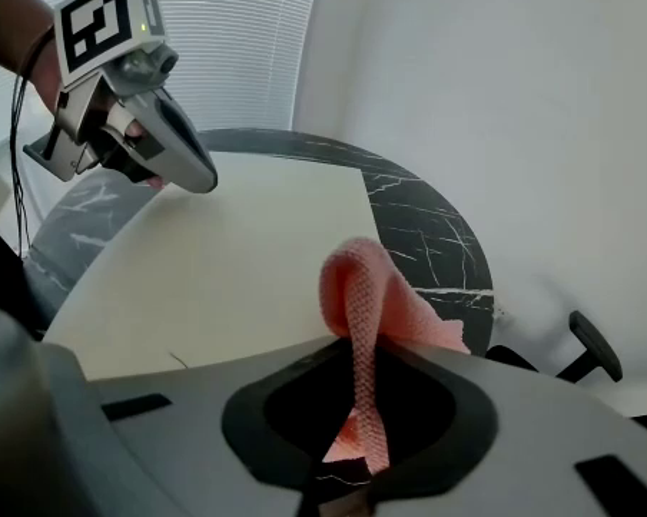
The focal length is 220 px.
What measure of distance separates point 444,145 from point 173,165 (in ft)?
2.652

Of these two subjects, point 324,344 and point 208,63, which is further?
point 208,63

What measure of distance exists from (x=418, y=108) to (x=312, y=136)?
467mm

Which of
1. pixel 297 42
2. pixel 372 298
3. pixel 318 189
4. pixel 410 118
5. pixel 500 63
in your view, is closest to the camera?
pixel 372 298

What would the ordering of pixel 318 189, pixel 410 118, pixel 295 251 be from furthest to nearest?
pixel 410 118
pixel 318 189
pixel 295 251

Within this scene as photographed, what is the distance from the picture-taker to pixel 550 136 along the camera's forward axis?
1.039ft

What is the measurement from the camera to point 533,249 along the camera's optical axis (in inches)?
17.75

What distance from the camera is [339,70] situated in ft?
3.253

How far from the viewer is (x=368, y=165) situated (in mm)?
516

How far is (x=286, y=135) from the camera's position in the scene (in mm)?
609

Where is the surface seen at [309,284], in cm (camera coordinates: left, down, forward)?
(1.0, 1.8, 15.3)

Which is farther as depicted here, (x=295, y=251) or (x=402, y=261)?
(x=402, y=261)

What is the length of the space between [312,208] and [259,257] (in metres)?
0.083

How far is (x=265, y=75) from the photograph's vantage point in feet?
3.078

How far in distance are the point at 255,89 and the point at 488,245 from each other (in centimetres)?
135.4

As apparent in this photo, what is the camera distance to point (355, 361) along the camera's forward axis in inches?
3.86

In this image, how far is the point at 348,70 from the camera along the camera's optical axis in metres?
1.005

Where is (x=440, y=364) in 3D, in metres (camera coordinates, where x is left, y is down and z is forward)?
(-0.043, 0.042, 0.072)

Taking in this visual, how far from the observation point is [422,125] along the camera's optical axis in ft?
2.270

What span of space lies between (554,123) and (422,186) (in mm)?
426

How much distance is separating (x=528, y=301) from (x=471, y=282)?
50.2 cm

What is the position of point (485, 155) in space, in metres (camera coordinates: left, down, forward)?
(-0.505, -0.321, 0.508)

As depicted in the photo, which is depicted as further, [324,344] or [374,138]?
[374,138]
